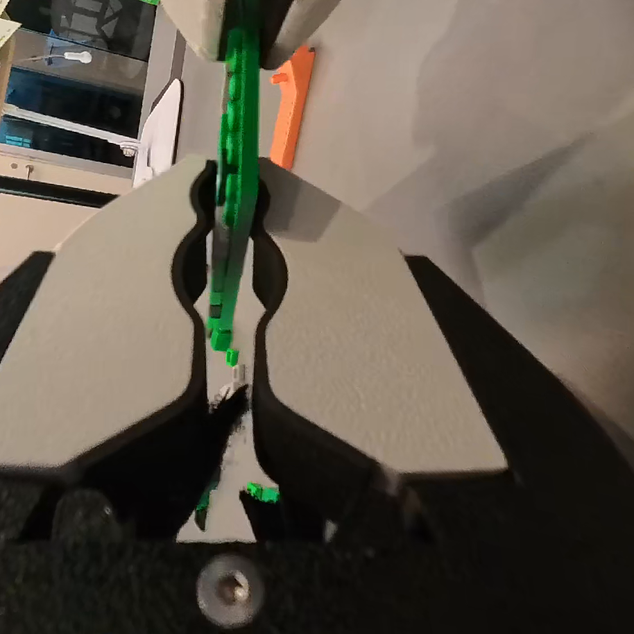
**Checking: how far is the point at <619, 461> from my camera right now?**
Approximately 3.0 inches

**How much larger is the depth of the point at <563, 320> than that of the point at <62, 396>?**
Approximately 2.3 inches

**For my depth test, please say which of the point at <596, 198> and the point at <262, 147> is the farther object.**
The point at <262, 147>

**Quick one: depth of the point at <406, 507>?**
Approximately 2.7 inches

